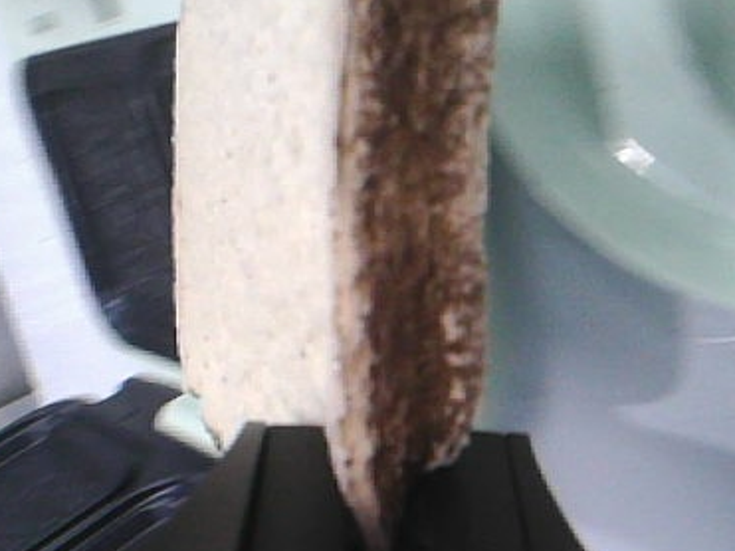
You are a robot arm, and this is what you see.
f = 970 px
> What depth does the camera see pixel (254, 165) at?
Roughly 11.9 centimetres.
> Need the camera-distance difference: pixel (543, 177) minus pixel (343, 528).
Roughly 16.7 centimetres.
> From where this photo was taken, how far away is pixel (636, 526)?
Roughly 30.9 centimetres.
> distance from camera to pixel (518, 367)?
Roughly 32.8 centimetres.
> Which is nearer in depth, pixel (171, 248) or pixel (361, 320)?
Pixel (361, 320).
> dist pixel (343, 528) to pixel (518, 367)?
Roughly 24.1 centimetres.
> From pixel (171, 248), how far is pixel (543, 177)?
Roughly 16.4 centimetres.
